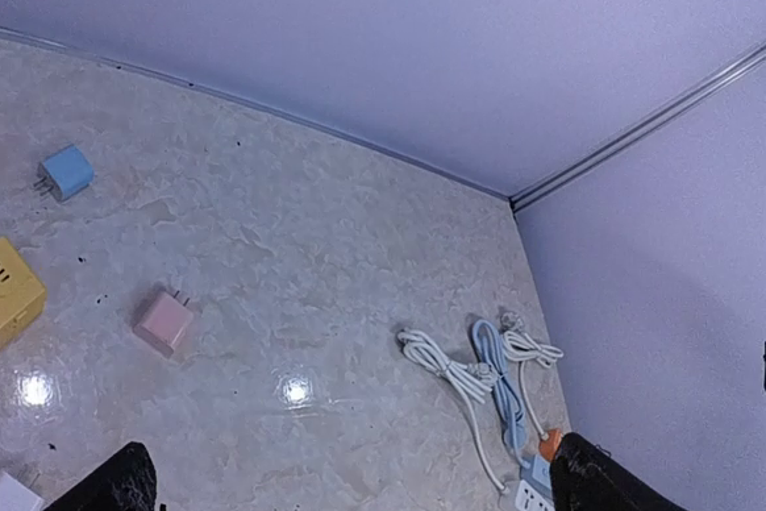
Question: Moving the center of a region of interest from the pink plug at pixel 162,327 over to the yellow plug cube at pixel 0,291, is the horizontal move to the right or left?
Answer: Left.

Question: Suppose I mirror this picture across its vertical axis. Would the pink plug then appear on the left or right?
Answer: Right.

